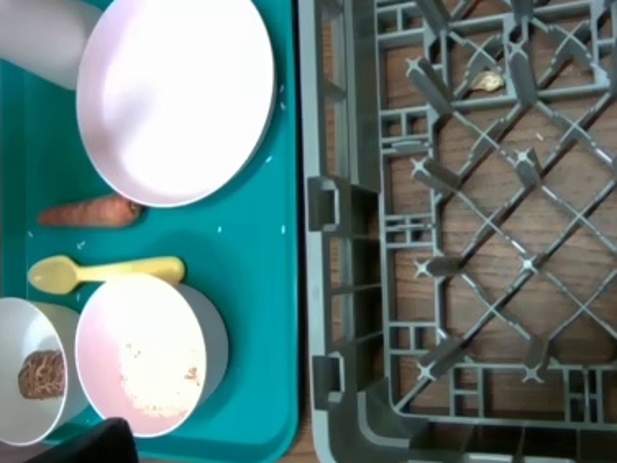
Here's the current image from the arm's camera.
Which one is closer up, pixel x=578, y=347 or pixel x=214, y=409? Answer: pixel x=578, y=347
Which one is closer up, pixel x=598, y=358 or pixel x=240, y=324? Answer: pixel x=598, y=358
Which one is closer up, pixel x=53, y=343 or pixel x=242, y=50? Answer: pixel x=242, y=50
